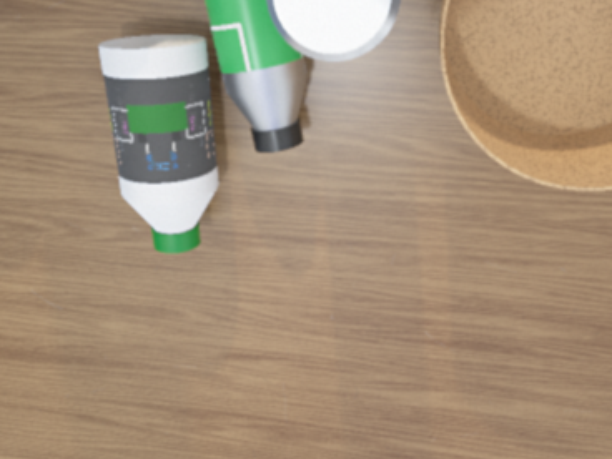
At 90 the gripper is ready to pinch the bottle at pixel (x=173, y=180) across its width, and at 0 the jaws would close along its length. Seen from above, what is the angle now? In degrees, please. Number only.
89
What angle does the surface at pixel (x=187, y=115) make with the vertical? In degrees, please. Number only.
41
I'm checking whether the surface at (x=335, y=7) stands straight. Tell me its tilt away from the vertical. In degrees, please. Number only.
90
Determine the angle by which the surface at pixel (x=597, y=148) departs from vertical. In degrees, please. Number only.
4
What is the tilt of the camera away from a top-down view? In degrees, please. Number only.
25
